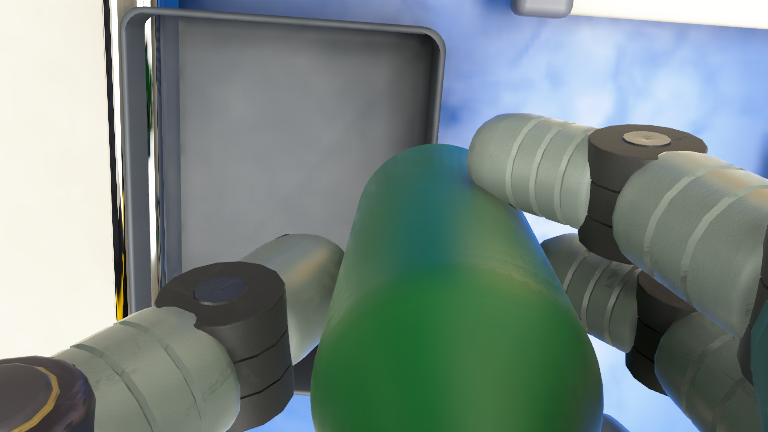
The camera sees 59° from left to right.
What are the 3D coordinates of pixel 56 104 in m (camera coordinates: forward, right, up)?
(1.106, -0.534, 0.182)

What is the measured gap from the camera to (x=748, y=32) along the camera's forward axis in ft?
1.115

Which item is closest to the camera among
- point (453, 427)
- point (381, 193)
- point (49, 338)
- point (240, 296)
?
point (453, 427)

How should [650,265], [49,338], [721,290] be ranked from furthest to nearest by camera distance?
[49,338], [650,265], [721,290]

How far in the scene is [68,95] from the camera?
1.102 meters

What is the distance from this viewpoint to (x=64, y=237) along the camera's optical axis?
1.170m

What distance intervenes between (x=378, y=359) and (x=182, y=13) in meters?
0.224

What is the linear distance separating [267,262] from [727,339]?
0.111m

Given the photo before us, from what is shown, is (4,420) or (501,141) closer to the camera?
(4,420)

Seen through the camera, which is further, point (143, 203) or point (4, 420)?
point (143, 203)

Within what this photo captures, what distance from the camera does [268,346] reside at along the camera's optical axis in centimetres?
16.1

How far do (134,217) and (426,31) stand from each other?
6.22 inches

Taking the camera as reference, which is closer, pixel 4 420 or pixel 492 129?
pixel 4 420

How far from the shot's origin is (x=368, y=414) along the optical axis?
107mm

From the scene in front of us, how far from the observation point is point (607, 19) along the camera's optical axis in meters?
0.340

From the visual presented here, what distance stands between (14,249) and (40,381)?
47.22 inches

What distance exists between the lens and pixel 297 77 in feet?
1.131

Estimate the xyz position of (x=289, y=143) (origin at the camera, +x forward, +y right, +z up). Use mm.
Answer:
(354, -49, 38)

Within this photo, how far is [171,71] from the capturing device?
13.01 inches

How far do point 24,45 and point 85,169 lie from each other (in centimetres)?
21.4

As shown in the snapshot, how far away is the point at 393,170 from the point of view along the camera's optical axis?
0.684 feet

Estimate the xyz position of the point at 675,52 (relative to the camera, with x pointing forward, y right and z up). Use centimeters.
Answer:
(34.4, 14.8, 8.3)

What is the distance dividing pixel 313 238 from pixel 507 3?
0.203 m
